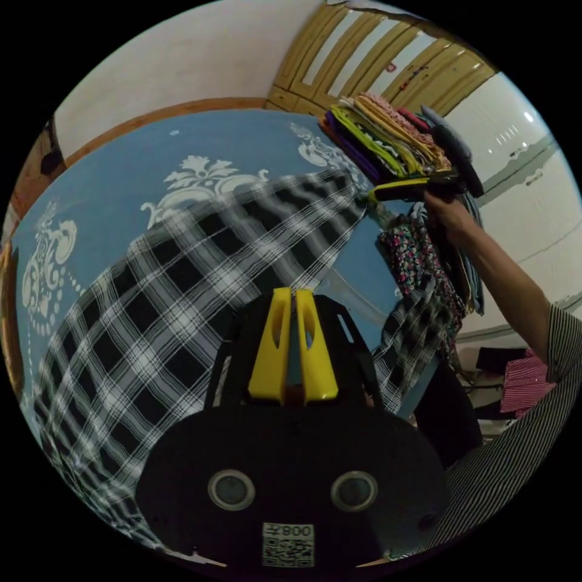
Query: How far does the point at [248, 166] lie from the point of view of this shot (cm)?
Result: about 32.2 centimetres
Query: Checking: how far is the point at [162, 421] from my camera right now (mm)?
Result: about 155 millimetres
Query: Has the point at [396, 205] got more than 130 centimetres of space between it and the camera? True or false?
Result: false
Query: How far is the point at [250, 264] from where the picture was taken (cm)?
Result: about 26.5 centimetres
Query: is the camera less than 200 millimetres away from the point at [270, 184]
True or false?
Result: false
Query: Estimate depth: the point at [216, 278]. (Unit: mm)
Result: about 242 millimetres
